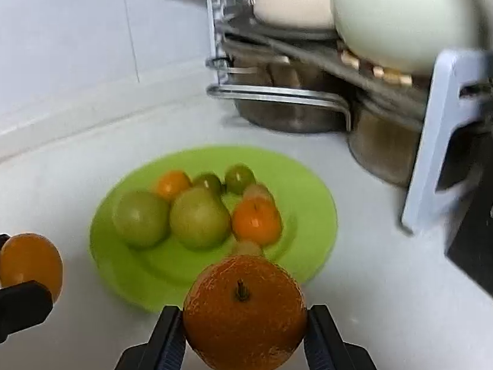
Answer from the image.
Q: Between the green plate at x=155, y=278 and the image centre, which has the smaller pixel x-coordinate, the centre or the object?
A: The object.
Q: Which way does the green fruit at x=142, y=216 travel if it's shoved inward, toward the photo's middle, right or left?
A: Right.
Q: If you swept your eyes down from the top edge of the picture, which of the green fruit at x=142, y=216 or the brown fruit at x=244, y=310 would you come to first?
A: The green fruit.
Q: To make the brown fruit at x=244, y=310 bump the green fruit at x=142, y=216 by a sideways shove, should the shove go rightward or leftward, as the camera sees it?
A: Leftward.
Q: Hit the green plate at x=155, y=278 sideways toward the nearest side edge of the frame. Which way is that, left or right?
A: Left.
